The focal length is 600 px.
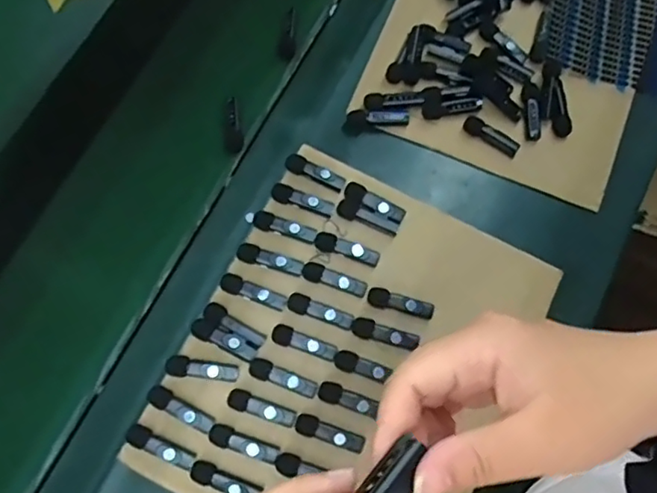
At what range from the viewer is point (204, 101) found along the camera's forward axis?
65.4 cm

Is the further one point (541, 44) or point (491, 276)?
point (541, 44)

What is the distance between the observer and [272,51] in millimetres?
683

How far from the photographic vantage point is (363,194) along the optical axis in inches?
23.57

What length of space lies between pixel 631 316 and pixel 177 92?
85.2cm

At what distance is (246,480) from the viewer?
1.756ft

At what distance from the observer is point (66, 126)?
0.687 metres

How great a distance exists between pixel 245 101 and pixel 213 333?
26.2 cm

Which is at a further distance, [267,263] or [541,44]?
[541,44]

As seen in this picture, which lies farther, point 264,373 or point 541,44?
point 541,44

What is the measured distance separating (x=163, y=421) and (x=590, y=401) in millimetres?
422

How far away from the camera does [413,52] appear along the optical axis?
65.2 cm

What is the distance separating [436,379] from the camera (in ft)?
0.799

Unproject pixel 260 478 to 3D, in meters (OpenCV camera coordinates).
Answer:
(-0.060, 0.206, 0.535)

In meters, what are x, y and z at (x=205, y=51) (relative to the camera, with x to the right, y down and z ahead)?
(-0.135, -0.214, 0.666)

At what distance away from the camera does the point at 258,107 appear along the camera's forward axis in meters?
0.669

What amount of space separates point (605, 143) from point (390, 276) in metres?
0.290

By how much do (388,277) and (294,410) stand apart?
155 mm

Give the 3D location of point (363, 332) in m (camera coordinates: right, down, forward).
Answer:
(0.033, 0.082, 0.567)

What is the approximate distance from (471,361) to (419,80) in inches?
19.02

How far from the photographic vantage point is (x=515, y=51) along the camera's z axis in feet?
2.203
